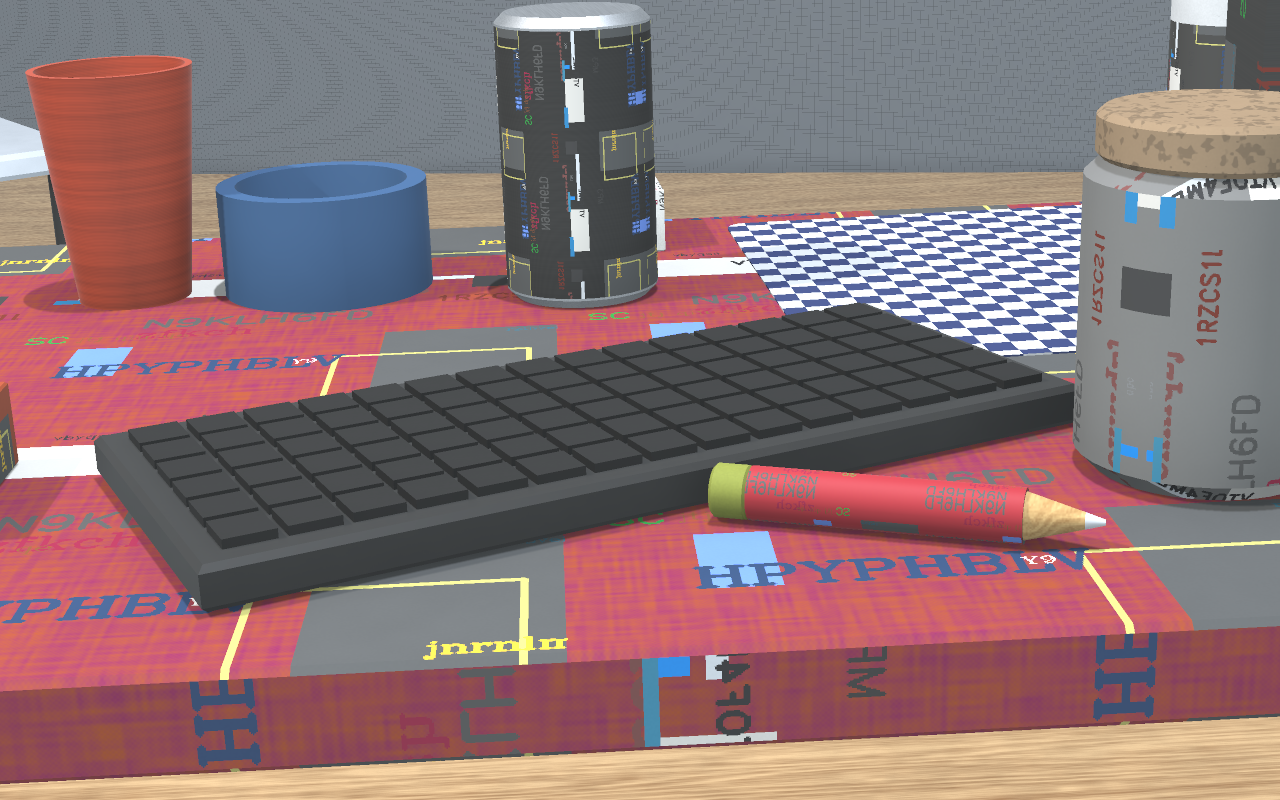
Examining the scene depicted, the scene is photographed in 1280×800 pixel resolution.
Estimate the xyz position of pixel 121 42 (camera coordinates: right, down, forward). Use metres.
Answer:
(-1.216, -0.838, 4.465)

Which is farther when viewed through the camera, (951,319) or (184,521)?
(951,319)

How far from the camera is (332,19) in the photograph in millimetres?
4372

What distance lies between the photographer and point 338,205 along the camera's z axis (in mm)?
805

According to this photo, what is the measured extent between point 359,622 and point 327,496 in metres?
0.061

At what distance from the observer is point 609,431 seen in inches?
23.75

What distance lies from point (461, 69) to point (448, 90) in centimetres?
5.8

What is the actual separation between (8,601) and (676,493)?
19.4 cm

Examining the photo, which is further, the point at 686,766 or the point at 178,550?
the point at 686,766

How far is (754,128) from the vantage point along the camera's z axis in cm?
430.2

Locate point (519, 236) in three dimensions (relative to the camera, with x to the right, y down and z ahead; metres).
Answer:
(-0.051, -0.069, 0.809)

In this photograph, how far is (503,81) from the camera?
0.794 meters

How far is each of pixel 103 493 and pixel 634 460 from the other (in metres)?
0.174

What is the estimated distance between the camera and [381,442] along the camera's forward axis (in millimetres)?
596

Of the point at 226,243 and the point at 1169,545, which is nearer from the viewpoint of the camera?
the point at 1169,545

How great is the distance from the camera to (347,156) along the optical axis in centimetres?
446.8

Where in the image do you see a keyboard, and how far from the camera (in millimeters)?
[551, 445], 588 millimeters

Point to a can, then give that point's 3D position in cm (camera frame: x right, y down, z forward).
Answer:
(577, 152), at (-2.6, -10.2, 78.6)

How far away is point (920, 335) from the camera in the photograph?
2.265ft
